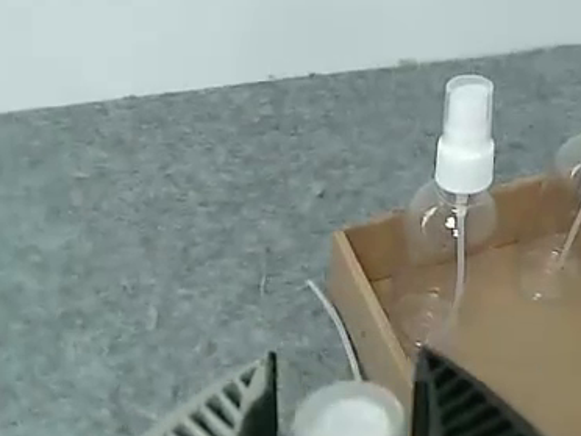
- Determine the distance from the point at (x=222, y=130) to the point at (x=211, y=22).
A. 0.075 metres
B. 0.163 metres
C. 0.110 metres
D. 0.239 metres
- A
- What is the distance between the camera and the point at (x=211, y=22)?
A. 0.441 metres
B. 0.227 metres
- A
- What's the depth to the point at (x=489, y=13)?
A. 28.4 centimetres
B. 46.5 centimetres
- B
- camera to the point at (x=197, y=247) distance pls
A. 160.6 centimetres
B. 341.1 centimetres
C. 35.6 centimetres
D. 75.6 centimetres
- C
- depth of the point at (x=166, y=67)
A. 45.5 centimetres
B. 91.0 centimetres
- A
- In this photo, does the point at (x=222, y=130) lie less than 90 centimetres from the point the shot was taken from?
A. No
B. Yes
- B
